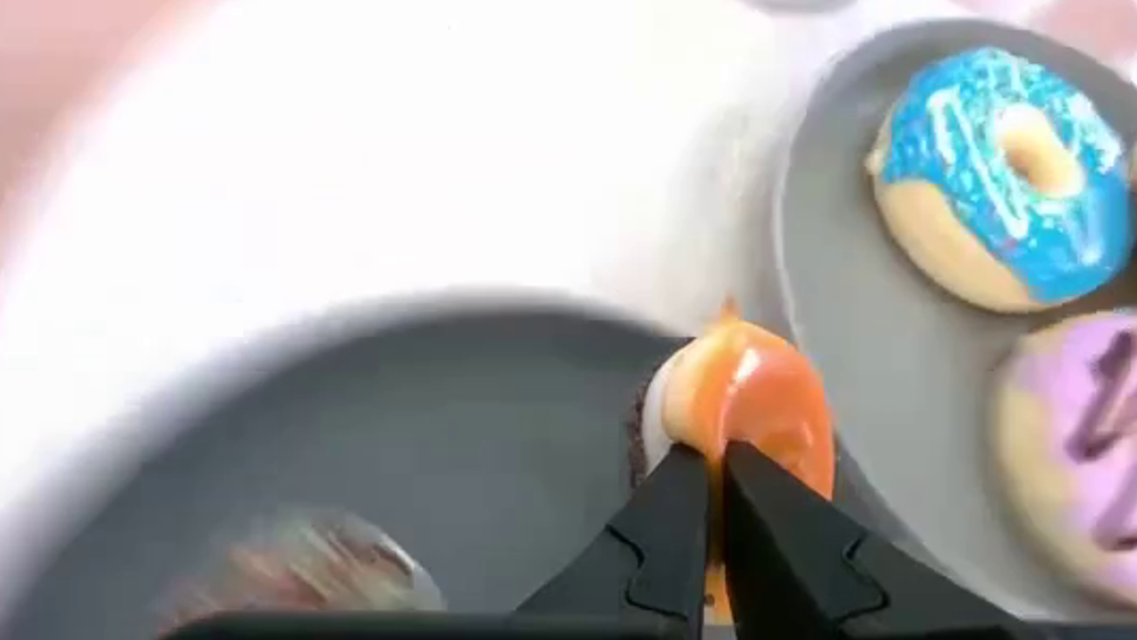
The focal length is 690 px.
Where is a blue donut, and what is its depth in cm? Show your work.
Position in the image: (1061, 237)
Edge pixels: (912, 82), (1129, 251)
Size in the image = √((1129 - 912)² + (251 - 82)²) = 275 px
True size ≈ 8.6 cm
Distance from the camera = focal length × true size / size in the image = 690 × 8.6 / 275 = 21.6 cm
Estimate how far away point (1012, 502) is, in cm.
19.7
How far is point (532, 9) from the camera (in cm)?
21.9
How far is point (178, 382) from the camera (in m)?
0.155
